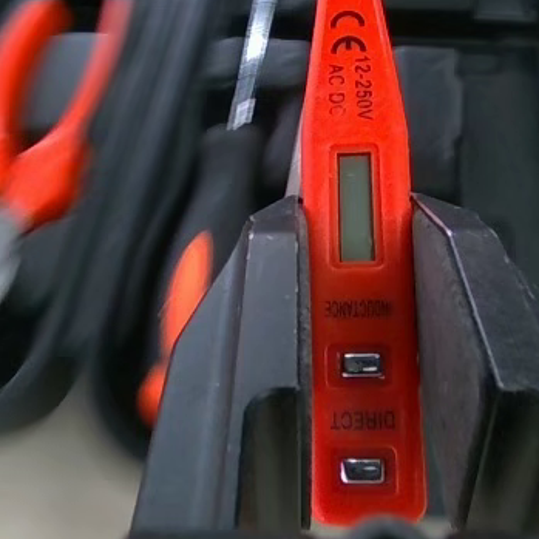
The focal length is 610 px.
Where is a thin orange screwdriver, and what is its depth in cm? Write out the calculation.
Location: (345, 200)
Edges: (302, 170), (408, 167)
Apparent size = sqrt((408 - 302)**2 + (170 - 167)**2) = 106 px
Actual size ~ 1.6 cm
Distance = focal length * actual size / apparent size = 610 * 1.6 / 106 = 9.2 cm
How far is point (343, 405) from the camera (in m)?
0.088
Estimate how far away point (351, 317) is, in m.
0.089
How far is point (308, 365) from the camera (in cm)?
6.1
